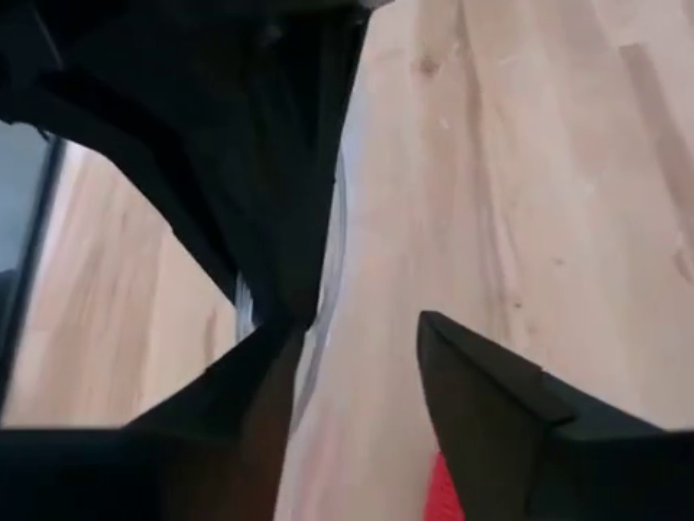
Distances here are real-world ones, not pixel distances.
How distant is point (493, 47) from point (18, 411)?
15.34 inches

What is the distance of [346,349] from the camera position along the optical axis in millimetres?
260

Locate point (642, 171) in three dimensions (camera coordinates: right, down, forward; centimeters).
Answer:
(16.7, -5.0, 27.5)

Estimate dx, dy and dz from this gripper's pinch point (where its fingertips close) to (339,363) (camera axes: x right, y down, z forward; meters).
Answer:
(-0.007, 0.039, 0.148)

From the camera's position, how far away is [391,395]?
0.248 metres

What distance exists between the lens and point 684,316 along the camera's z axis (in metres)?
0.243

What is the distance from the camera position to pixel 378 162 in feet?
0.997

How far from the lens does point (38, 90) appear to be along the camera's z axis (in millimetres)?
86

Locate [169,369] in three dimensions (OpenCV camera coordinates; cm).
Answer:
(-10.5, 6.5, 27.0)

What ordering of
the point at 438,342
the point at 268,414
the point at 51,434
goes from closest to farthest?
the point at 51,434, the point at 268,414, the point at 438,342

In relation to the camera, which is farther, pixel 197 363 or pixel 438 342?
pixel 197 363

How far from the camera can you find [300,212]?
0.096m

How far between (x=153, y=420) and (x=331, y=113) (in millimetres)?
65

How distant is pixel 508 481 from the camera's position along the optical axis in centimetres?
6.9

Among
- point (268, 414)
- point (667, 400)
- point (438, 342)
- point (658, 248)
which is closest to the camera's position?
point (268, 414)

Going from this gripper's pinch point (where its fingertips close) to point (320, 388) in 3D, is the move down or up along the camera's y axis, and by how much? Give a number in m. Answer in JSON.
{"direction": "down", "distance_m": 0.051}

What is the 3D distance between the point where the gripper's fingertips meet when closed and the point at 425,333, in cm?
1.7

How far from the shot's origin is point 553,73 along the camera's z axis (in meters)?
0.309

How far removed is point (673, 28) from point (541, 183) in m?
0.139

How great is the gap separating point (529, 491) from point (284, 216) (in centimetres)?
6.1

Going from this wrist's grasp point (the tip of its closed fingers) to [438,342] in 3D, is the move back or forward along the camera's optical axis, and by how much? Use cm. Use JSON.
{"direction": "back", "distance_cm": 1.8}

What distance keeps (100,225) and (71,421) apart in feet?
0.434

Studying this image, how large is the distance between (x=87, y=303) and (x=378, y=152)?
21.5cm

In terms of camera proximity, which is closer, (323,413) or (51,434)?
(51,434)

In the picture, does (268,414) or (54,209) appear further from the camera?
(54,209)

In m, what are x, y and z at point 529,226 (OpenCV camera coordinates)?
(0.103, -0.019, 0.273)

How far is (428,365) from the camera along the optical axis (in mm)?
98
